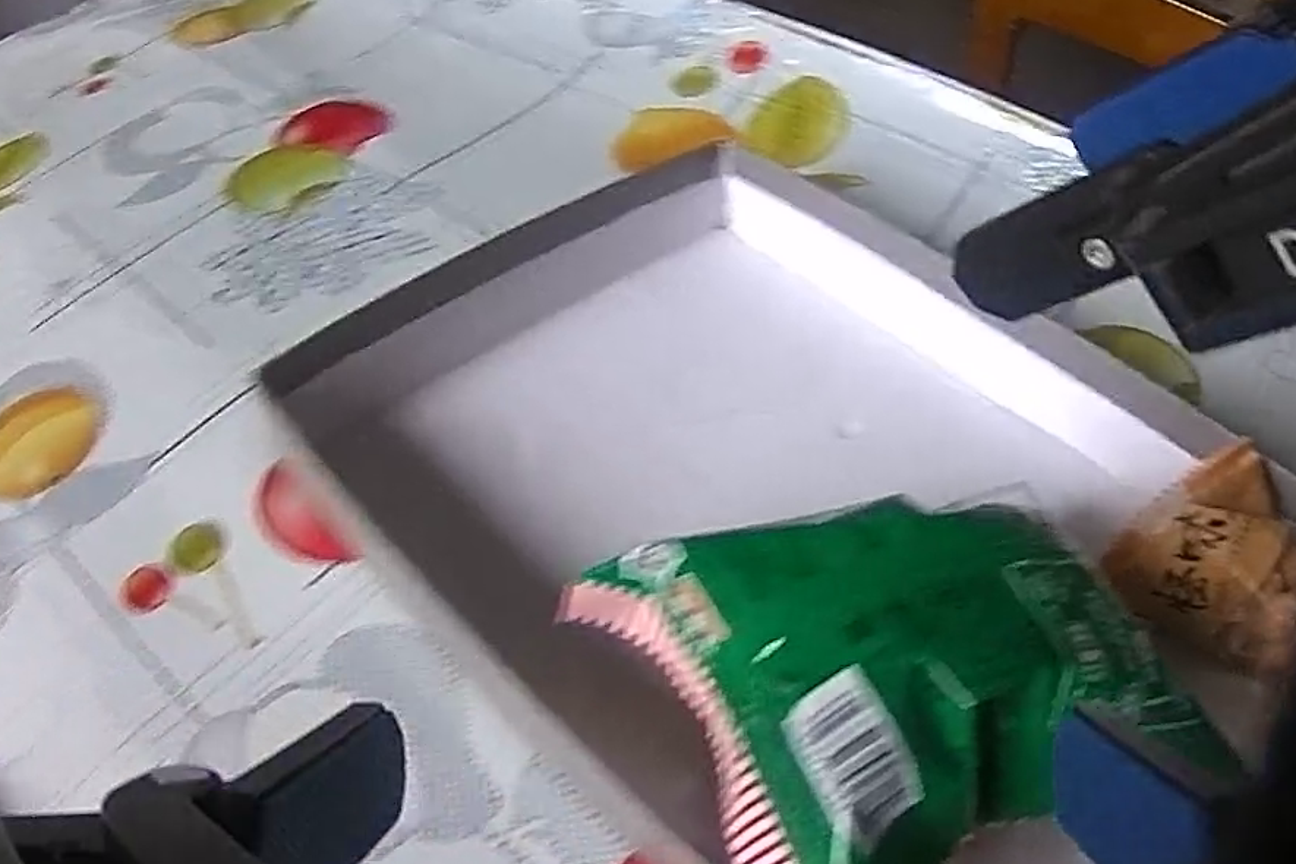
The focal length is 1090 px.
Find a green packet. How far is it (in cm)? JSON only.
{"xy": [882, 671], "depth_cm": 19.2}
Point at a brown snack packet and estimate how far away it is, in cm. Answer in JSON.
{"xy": [1207, 565], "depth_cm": 25.3}
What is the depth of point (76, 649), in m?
0.273
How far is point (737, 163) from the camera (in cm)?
38.3
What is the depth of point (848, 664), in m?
0.194
